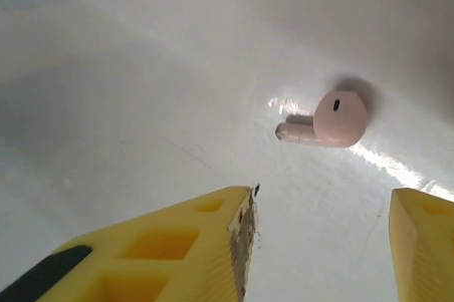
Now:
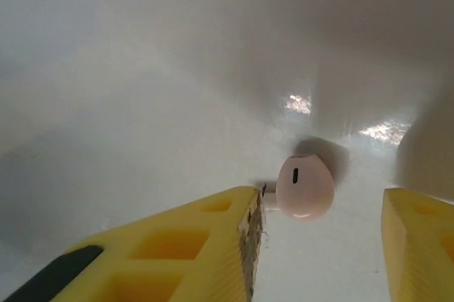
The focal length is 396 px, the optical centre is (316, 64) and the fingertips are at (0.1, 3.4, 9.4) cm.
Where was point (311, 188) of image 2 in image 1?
[347, 118]
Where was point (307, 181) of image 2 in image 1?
[345, 111]
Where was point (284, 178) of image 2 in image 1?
[325, 106]
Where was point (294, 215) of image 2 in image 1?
[330, 139]
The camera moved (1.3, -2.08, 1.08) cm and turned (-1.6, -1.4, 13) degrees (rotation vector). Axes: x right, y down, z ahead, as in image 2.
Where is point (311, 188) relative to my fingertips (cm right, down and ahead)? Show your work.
In image 1: (347, 118)
Lens distortion: small
Without the rotation = (347, 118) rotated by (1.6, 1.4, -13) degrees = (367, 98)
Disparity in y = 98 - 188 = -90 px
Pixels from centre = 98 - 64 = 34 px
Depth = (focal length × move down - pixels from centre × move ahead) / disparity = (396 × (-2.08) - 34 × 1.08) / (-90) = (-823.68 - 36.72) / (-90) = -860.4 / (-90) = 9.6 cm
Right of the camera = (x - centre x) × depth / focal length = (311 - 316) × 9.6 / 396 = -0.1 cm
Down from the camera = (y - centre y) × depth / focal length = (188 - 64) × 9.6 / 396 = 3.0 cm
From the fingertips = (right, down, depth) - fingertips = (-0.1, 3.0, 9.6) - (0.1, 3.4, 9.4) = (-0.2, -0.4, 0.2) cm
Would the fingertips close on that exact spot? yes
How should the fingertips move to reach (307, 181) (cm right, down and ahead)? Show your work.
In image 1: (345, 111)
Lens distortion: small
Without the rotation = (345, 111) rotated by (1.6, 1.4, -13) degrees = (363, 91)
Disparity in y = 91 - 181 = -90 px
Pixels from centre = 91 - 64 = 27 px
Depth = (focal length × move down - pixels from centre × move ahead) / disparity = (396 × (-2.08) - 27 × 1.08) / (-90) = (-823.68 - 29.16) / (-90) = -852.84 / (-90) = 9.5 cm
Right of the camera = (x - centre x) × depth / focal length = (307 - 316) × 9.5 / 396 = -0.2 cm
Down from the camera = (y - centre y) × depth / focal length = (181 - 64) × 9.5 / 396 = 2.8 cm
From the fingertips = (right, down, depth) - fingertips = (-0.2, 2.8, 9.5) - (0.1, 3.4, 9.4) = (-0.3, -0.6, 0.1) cm
Would the fingertips close on that exact spot? yes
